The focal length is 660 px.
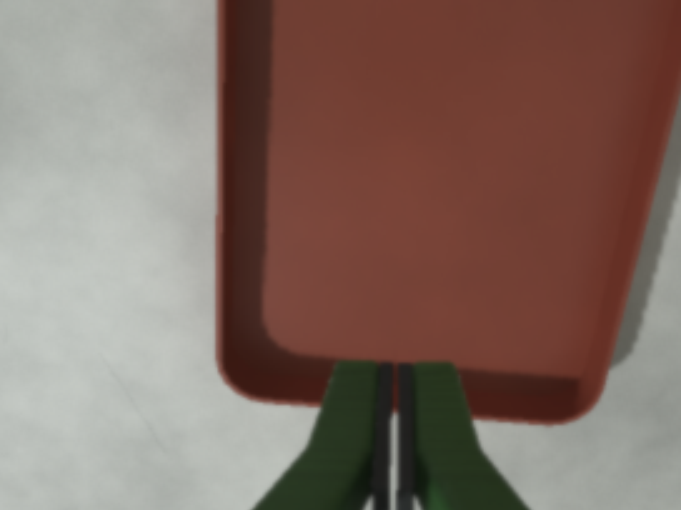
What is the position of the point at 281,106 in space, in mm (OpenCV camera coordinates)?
(-19, -50, 228)

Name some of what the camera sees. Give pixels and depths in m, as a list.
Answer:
- tray (451, 71): 0.220 m

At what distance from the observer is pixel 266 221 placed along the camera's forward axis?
24.4 cm

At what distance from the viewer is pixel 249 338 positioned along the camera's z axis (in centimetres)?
26.3

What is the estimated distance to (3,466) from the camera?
29.7 centimetres

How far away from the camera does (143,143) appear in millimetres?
240

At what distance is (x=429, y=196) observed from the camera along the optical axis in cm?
23.6

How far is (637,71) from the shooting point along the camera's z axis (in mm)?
214

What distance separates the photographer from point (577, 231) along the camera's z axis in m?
0.237

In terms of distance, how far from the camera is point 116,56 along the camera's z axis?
0.754 feet
